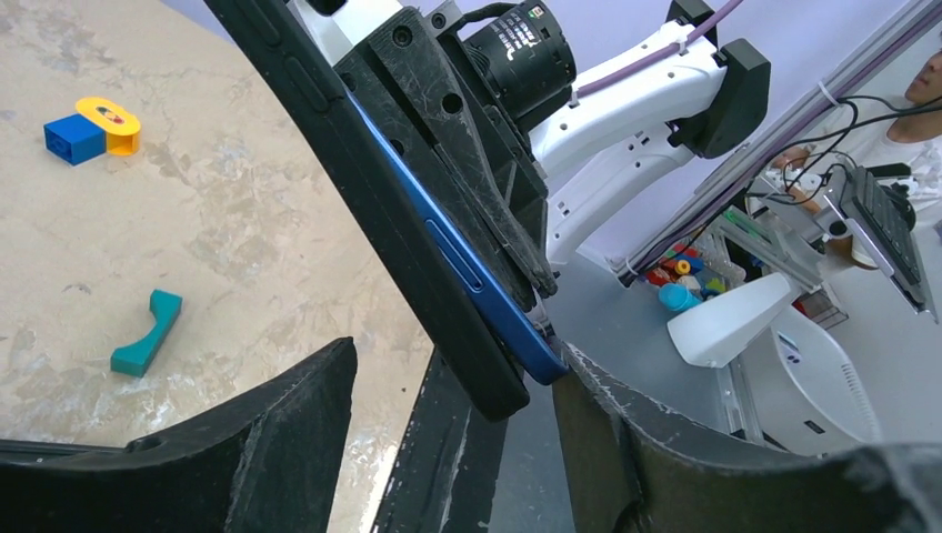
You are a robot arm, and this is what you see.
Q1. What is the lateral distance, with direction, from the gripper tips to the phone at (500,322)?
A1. 0.013 m to the right.

